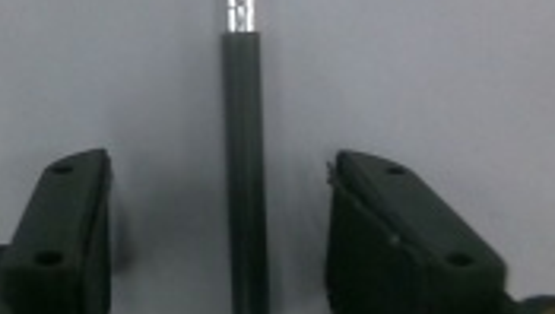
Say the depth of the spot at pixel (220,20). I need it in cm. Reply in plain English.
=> The depth of the spot at pixel (220,20) is 10.6 cm.
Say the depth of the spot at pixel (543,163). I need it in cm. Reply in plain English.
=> The depth of the spot at pixel (543,163) is 11.5 cm.
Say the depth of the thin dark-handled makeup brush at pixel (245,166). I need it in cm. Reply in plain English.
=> The depth of the thin dark-handled makeup brush at pixel (245,166) is 10.7 cm.
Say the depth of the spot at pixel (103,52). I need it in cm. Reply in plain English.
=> The depth of the spot at pixel (103,52) is 10.5 cm.
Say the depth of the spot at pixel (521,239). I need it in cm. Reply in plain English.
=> The depth of the spot at pixel (521,239) is 11.6 cm.
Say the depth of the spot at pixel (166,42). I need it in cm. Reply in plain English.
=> The depth of the spot at pixel (166,42) is 10.6 cm.
